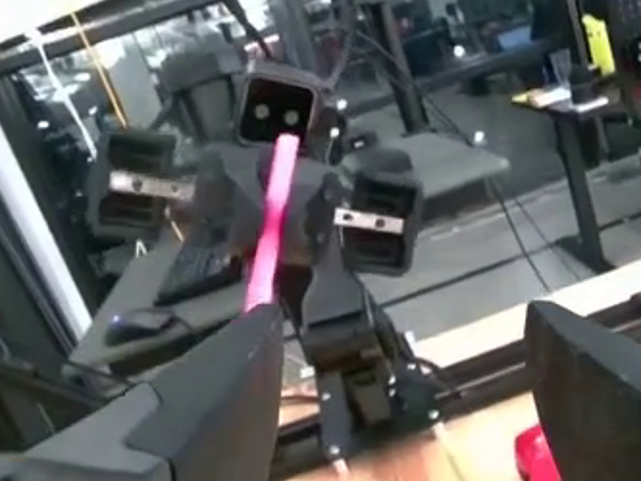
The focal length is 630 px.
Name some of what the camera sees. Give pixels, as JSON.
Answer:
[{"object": "pen", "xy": [274, 218]}]

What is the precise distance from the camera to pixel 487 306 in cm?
264.1

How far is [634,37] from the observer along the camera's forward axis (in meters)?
2.029

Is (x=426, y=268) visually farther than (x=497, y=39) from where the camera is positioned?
No

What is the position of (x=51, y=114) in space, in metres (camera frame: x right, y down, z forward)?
(-1.504, -0.709, 3.542)

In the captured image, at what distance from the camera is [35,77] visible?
348.3 cm

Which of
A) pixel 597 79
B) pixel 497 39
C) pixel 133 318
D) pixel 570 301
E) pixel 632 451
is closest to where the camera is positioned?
pixel 632 451

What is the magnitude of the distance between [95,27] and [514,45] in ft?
7.836

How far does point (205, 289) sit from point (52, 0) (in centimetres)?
291.6

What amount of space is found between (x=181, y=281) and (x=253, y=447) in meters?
1.058

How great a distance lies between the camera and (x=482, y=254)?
3.161 meters

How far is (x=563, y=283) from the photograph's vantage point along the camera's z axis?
8.508ft

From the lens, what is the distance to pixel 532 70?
3.526 metres

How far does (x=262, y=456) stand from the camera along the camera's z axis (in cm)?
9.2

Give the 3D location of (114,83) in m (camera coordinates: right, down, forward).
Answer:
(-1.146, -0.879, 3.516)

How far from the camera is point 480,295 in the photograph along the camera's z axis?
2.758 metres

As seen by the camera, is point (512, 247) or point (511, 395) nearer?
point (511, 395)
